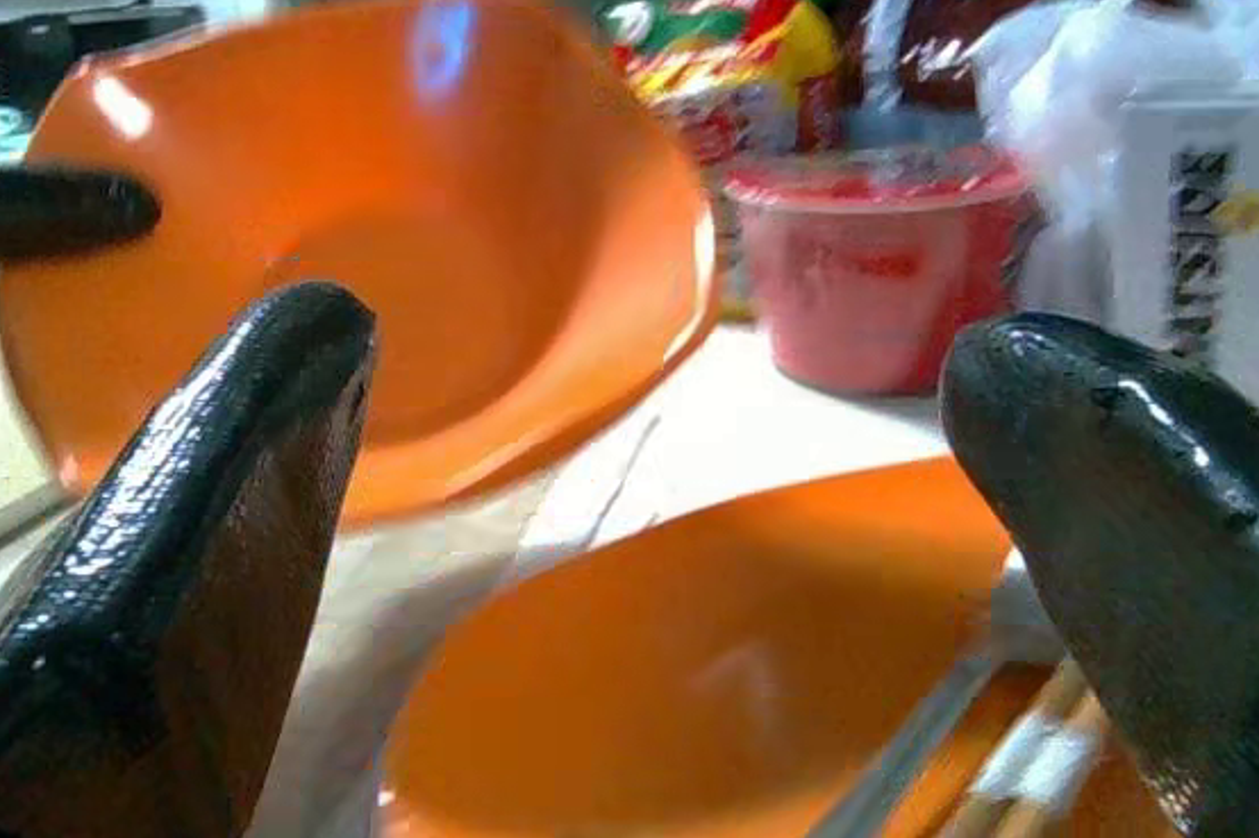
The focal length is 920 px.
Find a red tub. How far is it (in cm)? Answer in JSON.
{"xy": [880, 250], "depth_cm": 34.1}
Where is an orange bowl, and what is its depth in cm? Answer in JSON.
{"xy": [442, 155], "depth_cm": 31.7}
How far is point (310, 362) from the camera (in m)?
0.080
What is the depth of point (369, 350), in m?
0.094
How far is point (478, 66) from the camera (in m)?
0.316
